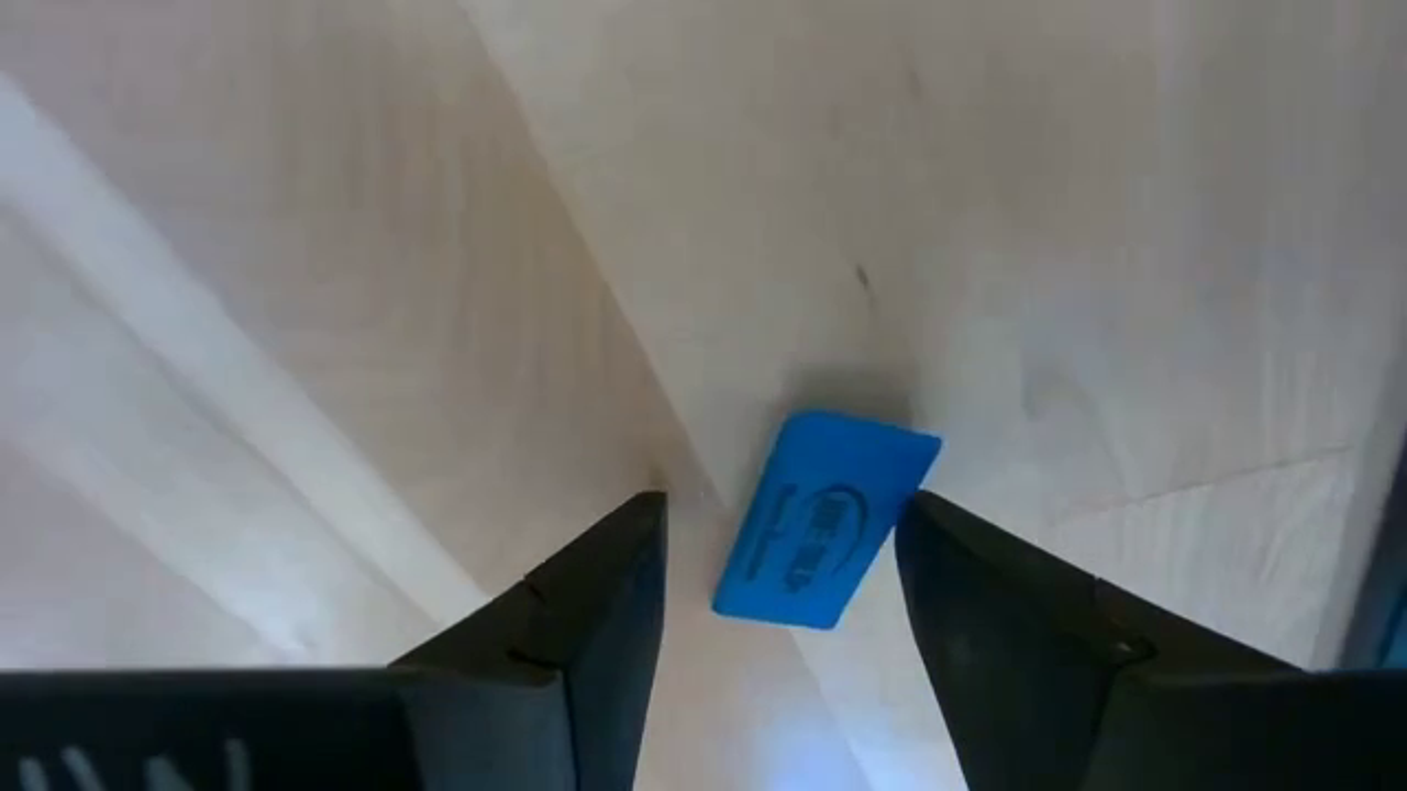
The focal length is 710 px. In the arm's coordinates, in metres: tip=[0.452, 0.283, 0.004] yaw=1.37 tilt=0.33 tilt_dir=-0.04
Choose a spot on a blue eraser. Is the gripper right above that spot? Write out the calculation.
Blue eraser: at (847, 462)
Where the gripper would land: (775, 525)
Error right in the picture: about 0.010 m
Error up in the picture: about 0.013 m
Picture right, in the arm's axes = (cos(yaw), sin(yaw)) = (cos(1.37), sin(1.37)) = (0.199, 0.980)
Picture up, in the arm's axes = (-sin(yaw), cos(yaw)) = (-0.980, 0.199)
Move = error right * picture right + error up * picture up = 0.010 * (0.199, 0.980) + 0.013 * (-0.980, 0.199) = (-0.011, 0.012) m
Goal = tip + move = (0.452, 0.283) + (-0.011, 0.012) = (0.441, 0.295) m
Distance to move = sqrt((-0.011)^2 + 0.012^2) = 0.016 m
Lined up (within 0.02 m)? 0.016 < 0.02, so yes
